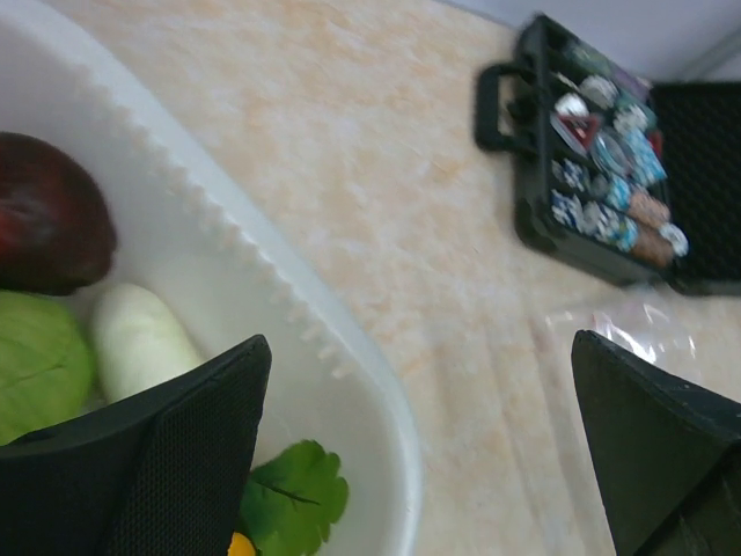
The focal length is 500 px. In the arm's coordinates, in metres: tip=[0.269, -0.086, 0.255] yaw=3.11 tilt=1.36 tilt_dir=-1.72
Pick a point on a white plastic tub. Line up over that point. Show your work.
White plastic tub: pixel (21, 75)
Going straight down, the gripper lands at: (244, 444)
Error right in the picture ≈ -0.149 m
Error up in the picture ≈ 0.130 m
Picture right, in the arm's axes = (cos(yaw), sin(yaw)) = (cos(3.11), sin(3.11)) = (-1.000, 0.032)
Picture up, in the arm's axes = (-sin(yaw), cos(yaw)) = (-0.032, -1.000)
Move = error right × picture right + error up × picture up = -0.149 × (-1.000, 0.032) + 0.130 × (-0.032, -1.000) = (0.145, -0.135) m
New position = tip + move = (0.269, -0.086) + (0.145, -0.135) = (0.414, -0.221) m
Length of the move = √(0.145² + (-0.135)²) = 0.198 m
Lined up before moving (within 0.02 m)? 0.198 ≥ 0.02, so no
